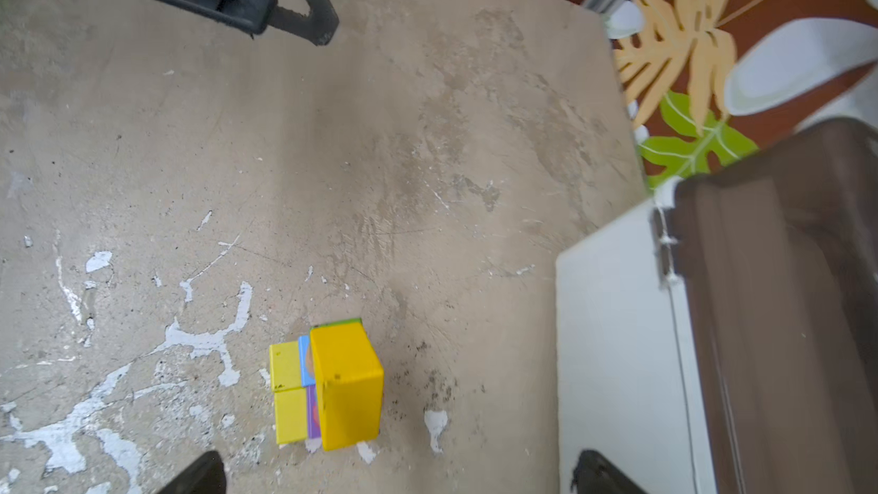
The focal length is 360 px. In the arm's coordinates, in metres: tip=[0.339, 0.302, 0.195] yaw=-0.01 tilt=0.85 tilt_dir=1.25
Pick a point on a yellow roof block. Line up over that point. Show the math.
Yellow roof block: pixel (349, 387)
Where the gripper would land: (334, 438)
Error right in the image ≈ 0.003 m
Error up in the image ≈ 0.021 m
Image right, in the arm's axes = (cos(yaw), sin(yaw)) = (cos(-0.01), sin(-0.01)) = (1.000, -0.010)
Image up, in the arm's axes = (-sin(yaw), cos(yaw)) = (0.010, 1.000)
Move = error right × image right + error up × image up = 0.003 × (1.000, -0.010) + 0.021 × (0.010, 1.000) = (0.003, 0.021) m
Target = tip + move = (0.339, 0.302) + (0.003, 0.021) = (0.342, 0.323) m
Distance to move = √(0.003² + 0.021²) = 0.021 m
Lined up before moving (within 0.02 m)? 0.021 ≥ 0.02, so no
